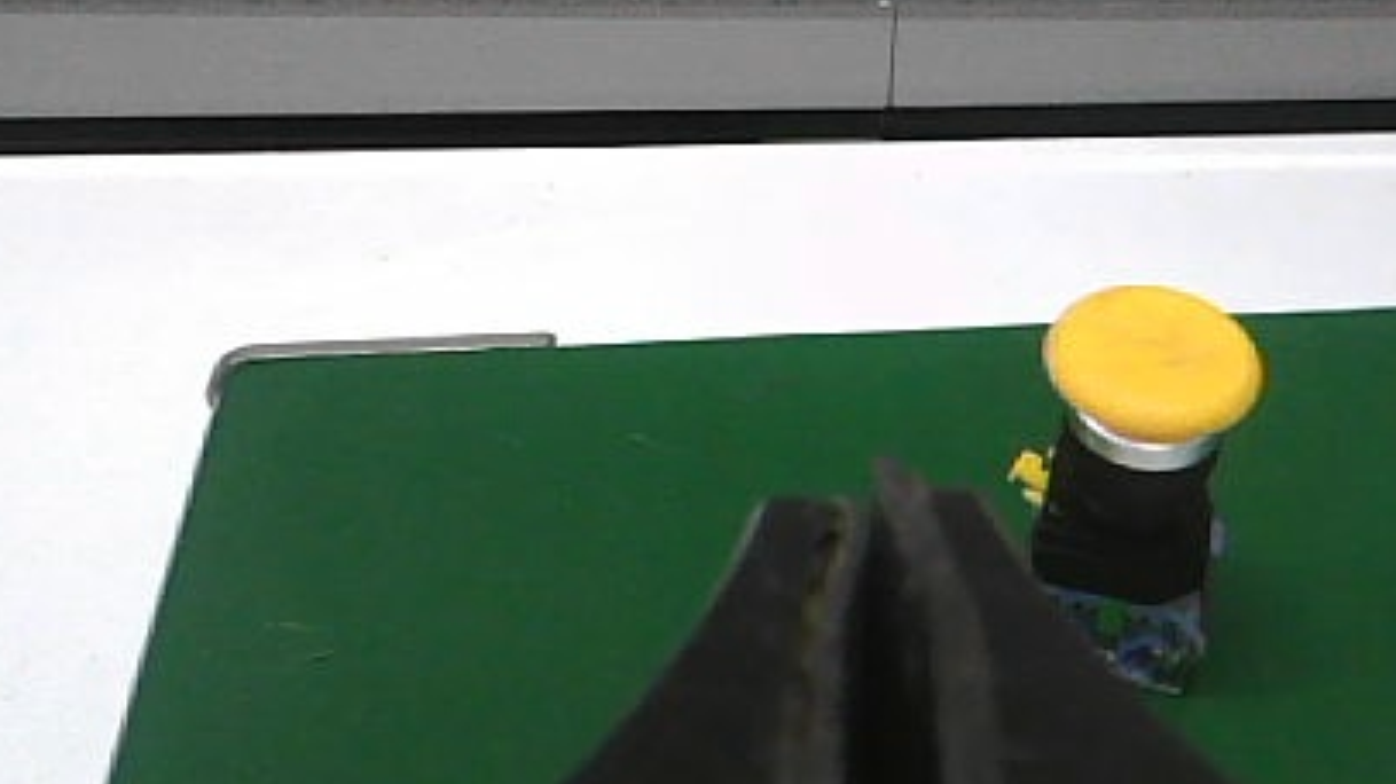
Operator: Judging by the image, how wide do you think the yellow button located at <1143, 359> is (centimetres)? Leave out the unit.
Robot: 4
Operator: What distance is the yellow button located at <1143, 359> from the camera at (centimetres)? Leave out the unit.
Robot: 30
